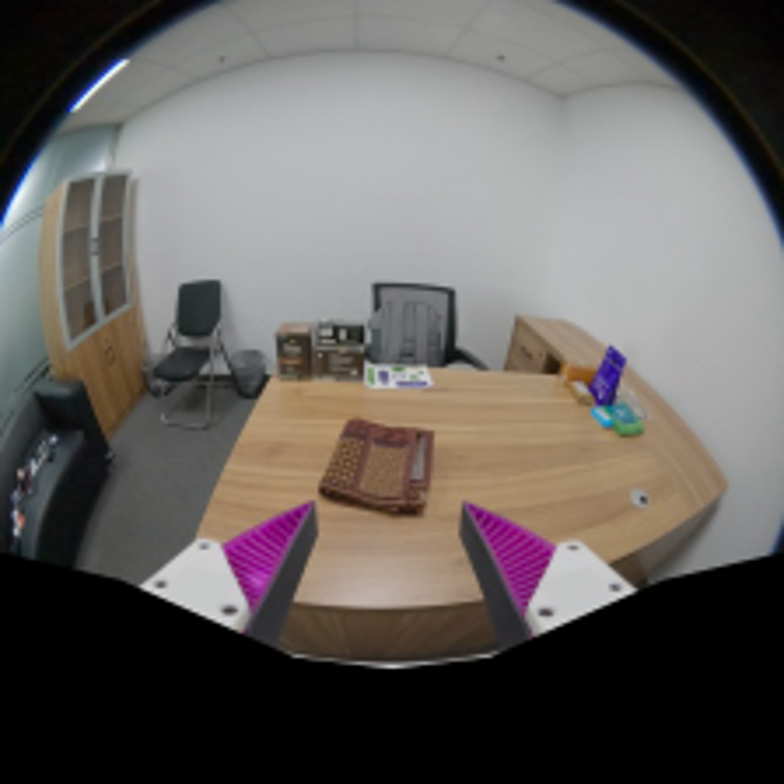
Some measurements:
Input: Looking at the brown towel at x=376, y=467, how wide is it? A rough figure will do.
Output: About 176 mm.
